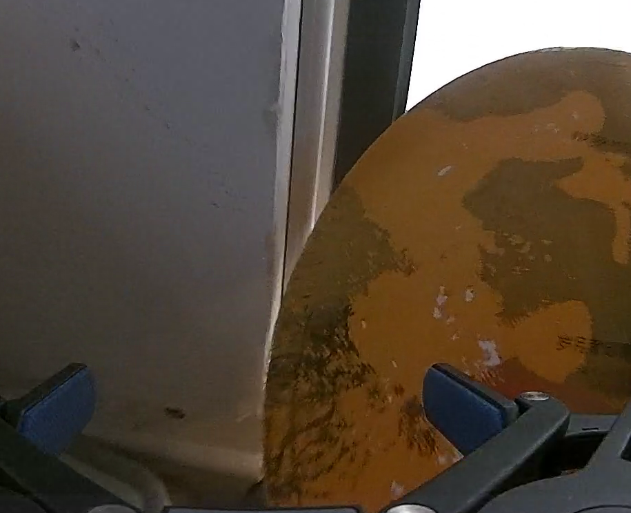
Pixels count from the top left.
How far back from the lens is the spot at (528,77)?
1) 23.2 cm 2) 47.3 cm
1) 23.2 cm
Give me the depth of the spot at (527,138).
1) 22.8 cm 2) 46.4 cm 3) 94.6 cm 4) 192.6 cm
1) 22.8 cm
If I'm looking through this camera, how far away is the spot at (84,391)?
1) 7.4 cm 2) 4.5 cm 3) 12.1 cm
3) 12.1 cm
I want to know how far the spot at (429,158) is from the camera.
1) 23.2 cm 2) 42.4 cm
1) 23.2 cm
